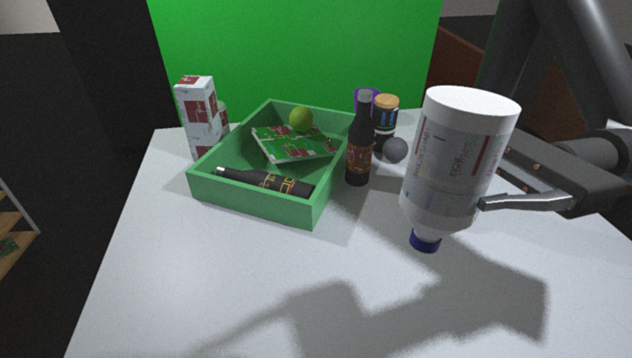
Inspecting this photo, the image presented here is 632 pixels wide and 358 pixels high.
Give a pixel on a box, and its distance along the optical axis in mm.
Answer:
(199, 113), 799 mm

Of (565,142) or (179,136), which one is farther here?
(179,136)

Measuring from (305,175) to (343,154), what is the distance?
0.111 m

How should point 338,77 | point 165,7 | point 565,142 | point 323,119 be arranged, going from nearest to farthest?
point 565,142 < point 323,119 < point 165,7 < point 338,77

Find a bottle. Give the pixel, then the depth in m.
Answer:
(453, 160), 0.253 m

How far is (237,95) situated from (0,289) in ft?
4.292

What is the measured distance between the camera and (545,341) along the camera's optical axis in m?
0.515

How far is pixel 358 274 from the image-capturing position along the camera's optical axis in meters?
0.611

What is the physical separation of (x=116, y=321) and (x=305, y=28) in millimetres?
1099

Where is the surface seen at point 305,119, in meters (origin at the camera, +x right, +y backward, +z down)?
(-0.028, -0.870, -0.155)

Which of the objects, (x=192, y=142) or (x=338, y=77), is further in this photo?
(x=338, y=77)

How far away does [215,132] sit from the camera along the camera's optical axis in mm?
851

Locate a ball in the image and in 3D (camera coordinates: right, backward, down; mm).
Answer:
(395, 149), at (202, -844, -75)

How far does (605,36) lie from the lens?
1.220ft

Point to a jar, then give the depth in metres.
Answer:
[384,118], 0.853 metres

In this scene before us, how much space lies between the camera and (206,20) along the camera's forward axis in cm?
117.1

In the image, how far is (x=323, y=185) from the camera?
694 mm

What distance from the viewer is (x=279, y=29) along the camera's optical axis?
1.230 metres

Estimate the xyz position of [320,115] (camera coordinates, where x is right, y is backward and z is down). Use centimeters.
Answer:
(1.2, -97.7, -18.5)

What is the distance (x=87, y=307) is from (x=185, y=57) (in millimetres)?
955

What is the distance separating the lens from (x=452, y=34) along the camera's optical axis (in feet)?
7.399
